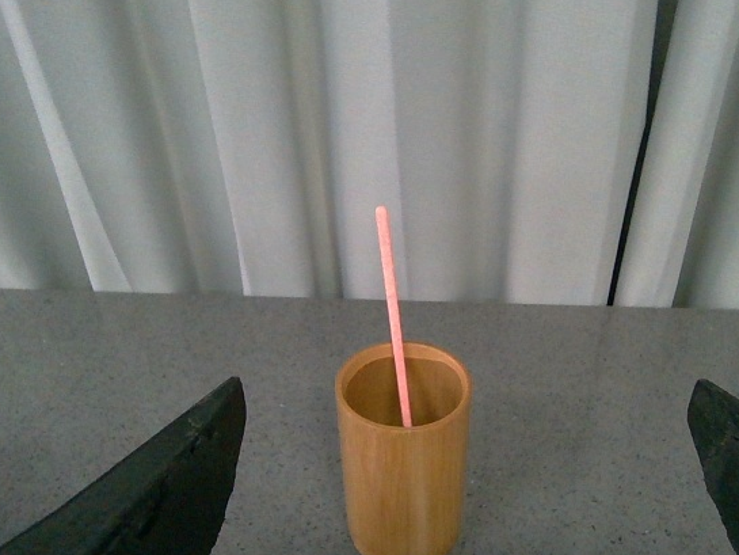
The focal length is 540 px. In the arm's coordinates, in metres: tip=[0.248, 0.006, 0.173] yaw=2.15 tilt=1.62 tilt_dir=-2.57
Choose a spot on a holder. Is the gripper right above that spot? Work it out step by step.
Holder: at (400, 462)
Going straight down, the gripper lands: below the image
Gap right in the image ~ -0.019 m
Gap up in the image ~ 0.141 m
Image right, in the arm's axes = (cos(yaw), sin(yaw)) = (cos(2.15), sin(2.15)) = (-0.547, 0.837)
Image up, in the arm's axes = (-sin(yaw), cos(yaw)) = (-0.837, -0.547)
Move = gap right * image right + gap up * image up = -0.019 * (-0.547, 0.837) + 0.141 * (-0.837, -0.547) = (-0.108, -0.093) m
Goal = tip + move = (0.248, 0.006) + (-0.108, -0.093) = (0.140, -0.087) m
Length of the move = sqrt((-0.108)**2 + (-0.093)**2) = 0.143 m
Lined up (within 0.02 m)? 0.143 >= 0.02, so no
